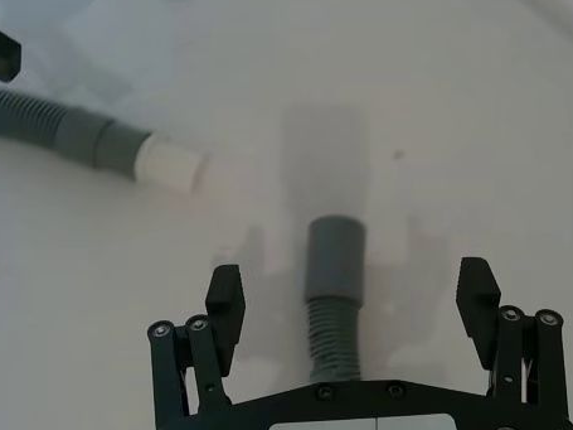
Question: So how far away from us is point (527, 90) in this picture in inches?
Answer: about 13 inches

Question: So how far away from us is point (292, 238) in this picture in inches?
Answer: about 11 inches

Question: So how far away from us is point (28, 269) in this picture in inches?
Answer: about 11 inches

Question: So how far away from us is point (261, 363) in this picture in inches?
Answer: about 10 inches

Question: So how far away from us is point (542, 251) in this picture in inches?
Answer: about 11 inches

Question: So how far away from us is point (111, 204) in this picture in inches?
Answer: about 11 inches

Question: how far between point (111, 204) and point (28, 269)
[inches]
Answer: about 2 inches

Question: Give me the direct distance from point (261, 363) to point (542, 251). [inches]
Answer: about 7 inches

